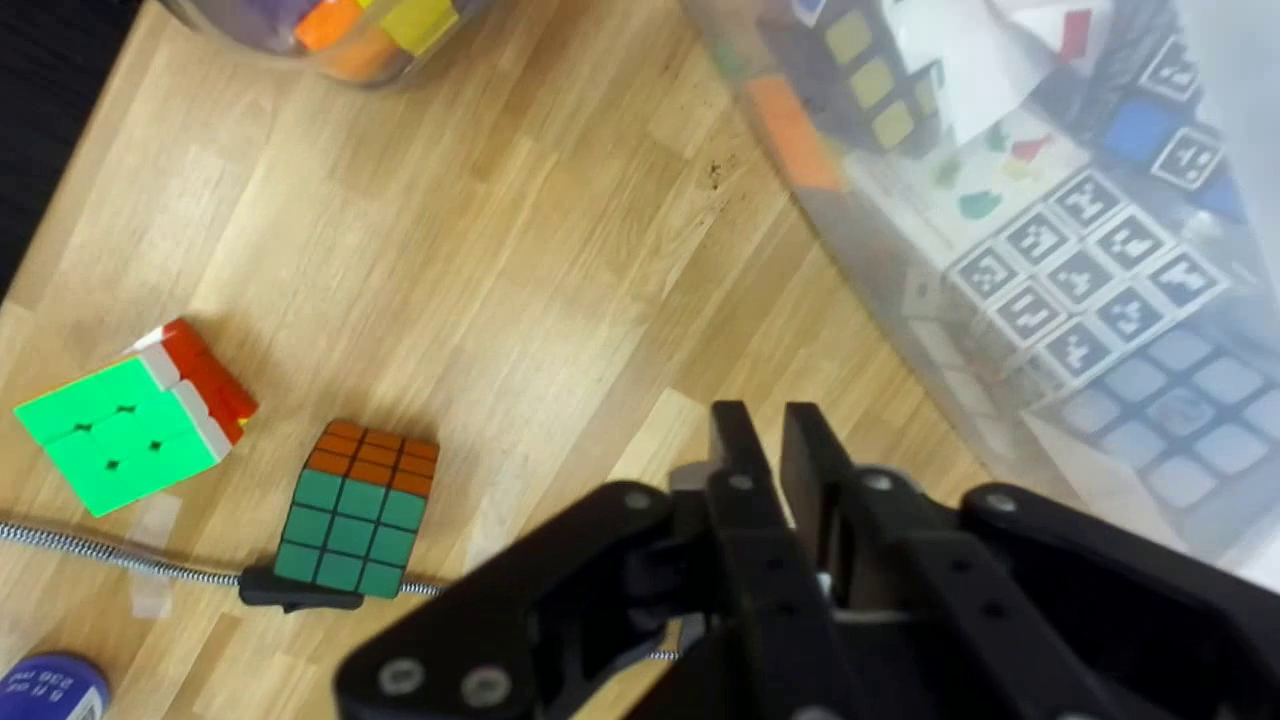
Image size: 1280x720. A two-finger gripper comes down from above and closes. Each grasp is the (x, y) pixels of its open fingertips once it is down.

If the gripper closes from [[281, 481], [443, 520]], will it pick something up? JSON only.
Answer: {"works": true}

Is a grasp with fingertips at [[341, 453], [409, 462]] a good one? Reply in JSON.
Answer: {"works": false, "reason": "too_narrow"}

